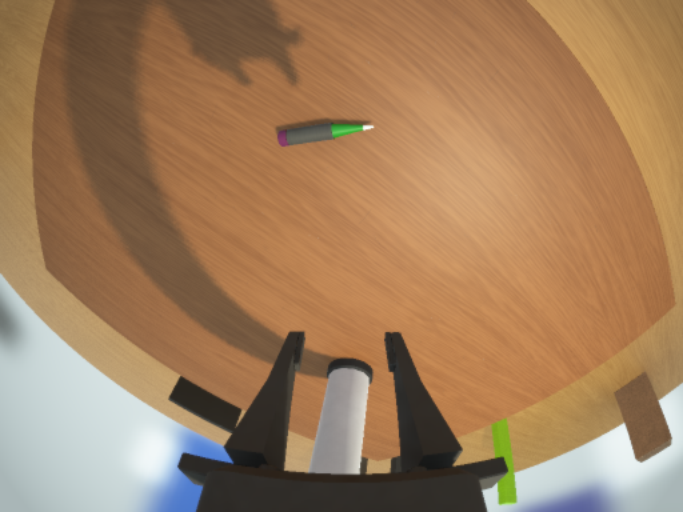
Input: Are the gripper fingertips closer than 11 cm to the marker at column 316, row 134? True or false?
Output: False.
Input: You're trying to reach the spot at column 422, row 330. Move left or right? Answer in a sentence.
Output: To line up with the spot at column 422, row 330, the gripper must shift right.
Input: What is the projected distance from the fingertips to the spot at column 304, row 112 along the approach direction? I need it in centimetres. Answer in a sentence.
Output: Looking down the gripper's axis, the fingertips are behind the spot at column 304, row 112 by 23.4 cm.
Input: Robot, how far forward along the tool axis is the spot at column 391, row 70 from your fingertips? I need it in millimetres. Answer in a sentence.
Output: Along the tool axis, the spot at column 391, row 70 sits beyond the tool tip by 214 mm.
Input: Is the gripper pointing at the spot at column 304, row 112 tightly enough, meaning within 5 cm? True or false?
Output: False.
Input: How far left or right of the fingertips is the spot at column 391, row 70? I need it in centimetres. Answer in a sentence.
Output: For the fingers to line up with the spot at column 391, row 70, the hand should shift 4.6 cm to the right.
